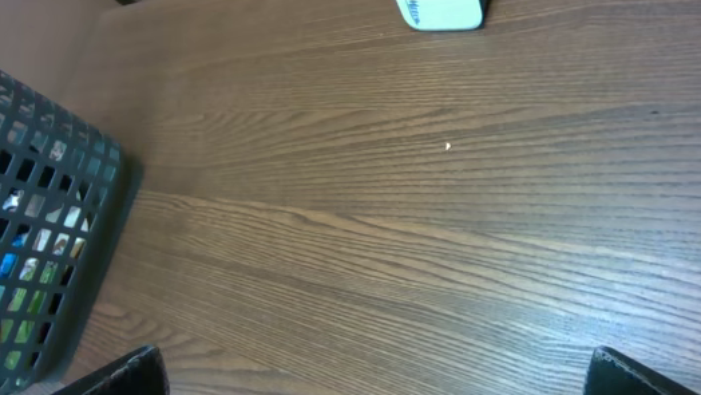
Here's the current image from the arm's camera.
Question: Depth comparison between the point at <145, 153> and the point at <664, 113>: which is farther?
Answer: The point at <145, 153>

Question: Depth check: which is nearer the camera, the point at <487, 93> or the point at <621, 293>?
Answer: The point at <621, 293>

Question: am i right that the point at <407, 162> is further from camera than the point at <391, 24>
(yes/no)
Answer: No

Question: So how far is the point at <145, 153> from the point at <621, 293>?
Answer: Roughly 65.2 centimetres

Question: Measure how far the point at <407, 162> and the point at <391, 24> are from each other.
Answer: Roughly 18.5 centimetres

